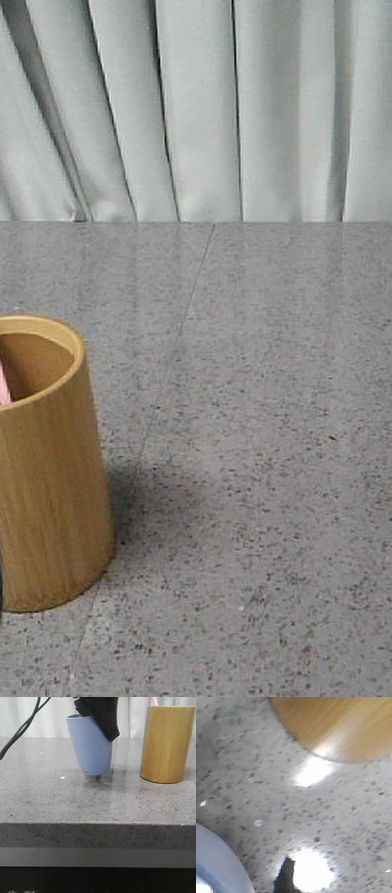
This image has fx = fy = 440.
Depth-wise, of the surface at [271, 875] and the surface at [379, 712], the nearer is the surface at [379, 712].
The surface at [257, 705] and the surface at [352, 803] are 6.6 cm apart.
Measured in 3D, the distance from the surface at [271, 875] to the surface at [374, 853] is 5.1 cm.
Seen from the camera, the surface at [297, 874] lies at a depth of 20.9 cm.
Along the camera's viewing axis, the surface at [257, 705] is 21.3 cm out.
